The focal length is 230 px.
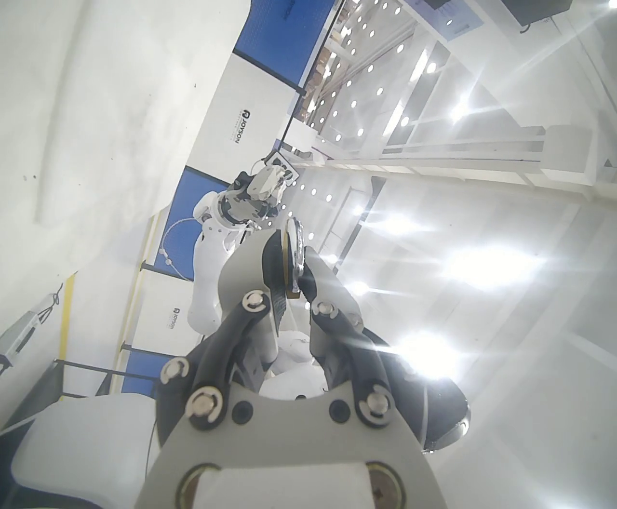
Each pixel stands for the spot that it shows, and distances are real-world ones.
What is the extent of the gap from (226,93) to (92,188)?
3029 mm

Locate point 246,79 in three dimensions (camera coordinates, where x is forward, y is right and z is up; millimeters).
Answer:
(2588, -621, 2024)

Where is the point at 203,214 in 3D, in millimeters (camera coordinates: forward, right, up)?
(472, -198, 83)

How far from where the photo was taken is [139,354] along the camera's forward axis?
380.7 cm

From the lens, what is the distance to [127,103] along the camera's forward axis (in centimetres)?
24.6

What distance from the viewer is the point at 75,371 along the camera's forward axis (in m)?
1.859

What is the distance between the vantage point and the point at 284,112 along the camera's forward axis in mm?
2805

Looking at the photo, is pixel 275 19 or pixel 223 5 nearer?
pixel 223 5

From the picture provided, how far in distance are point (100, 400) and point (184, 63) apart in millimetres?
612

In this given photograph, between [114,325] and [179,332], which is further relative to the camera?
[179,332]

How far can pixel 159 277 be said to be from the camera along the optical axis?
3.383 m

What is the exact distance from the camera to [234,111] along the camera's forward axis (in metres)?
2.700

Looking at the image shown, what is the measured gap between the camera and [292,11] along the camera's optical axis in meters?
2.384

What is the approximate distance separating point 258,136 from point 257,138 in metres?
0.021

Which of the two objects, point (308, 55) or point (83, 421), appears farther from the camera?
point (308, 55)

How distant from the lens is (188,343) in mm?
3980

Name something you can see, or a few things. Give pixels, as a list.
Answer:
- padlock (291, 252)

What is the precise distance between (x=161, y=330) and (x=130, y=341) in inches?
21.87
